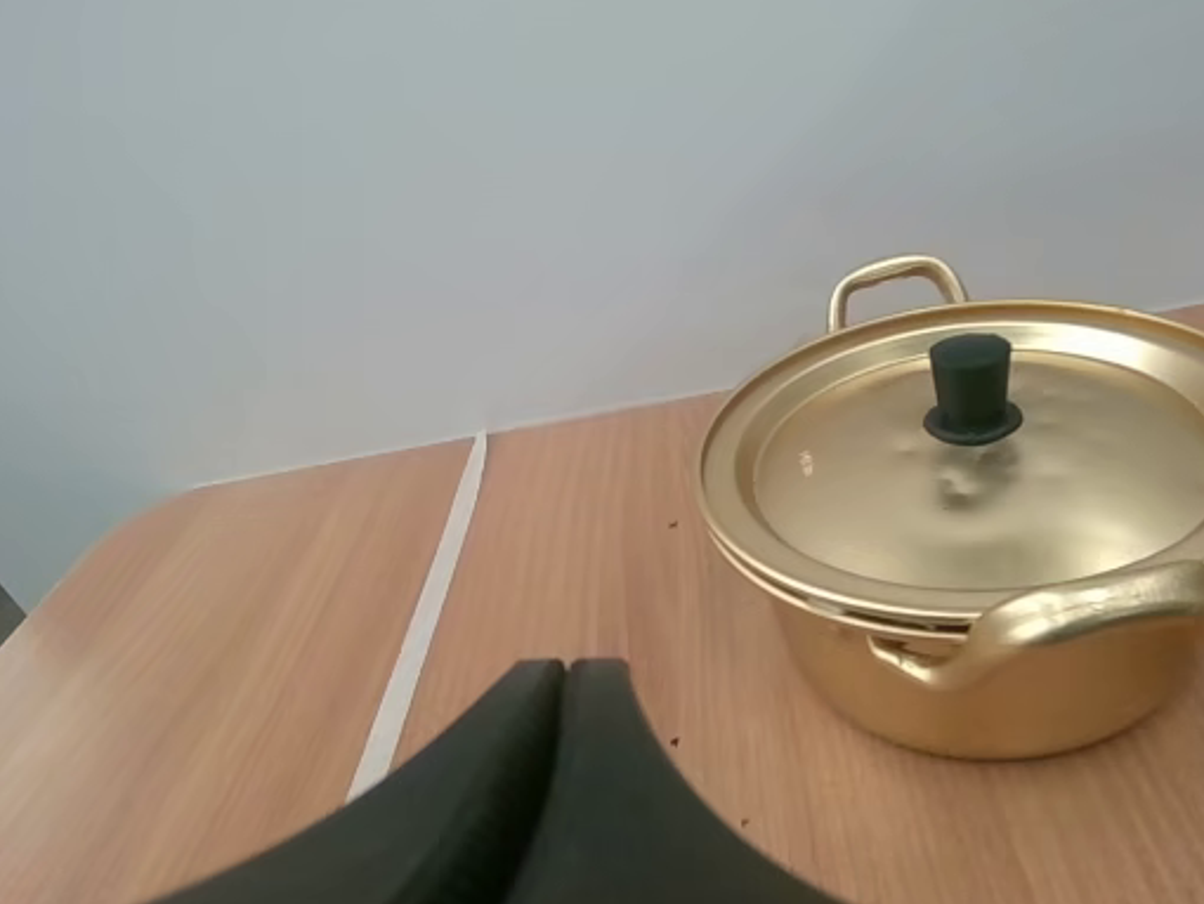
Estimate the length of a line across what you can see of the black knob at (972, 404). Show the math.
True span ≈ 3.2 cm
Endpoints: (972, 333), (972, 444)
Span in the image = 444 - 333 = 111 px
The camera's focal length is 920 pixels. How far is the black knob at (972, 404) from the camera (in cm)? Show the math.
Depth = focal length × true span / span in the image = 920 × 3.2 / 111 = 26.5 cm
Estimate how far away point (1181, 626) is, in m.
0.20
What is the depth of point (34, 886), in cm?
29.7
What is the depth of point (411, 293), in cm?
46.5
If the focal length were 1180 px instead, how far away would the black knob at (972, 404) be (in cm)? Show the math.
Depth = focal length × true span / span in the image = 1180 × 3.2 / 111 = 34.0 cm
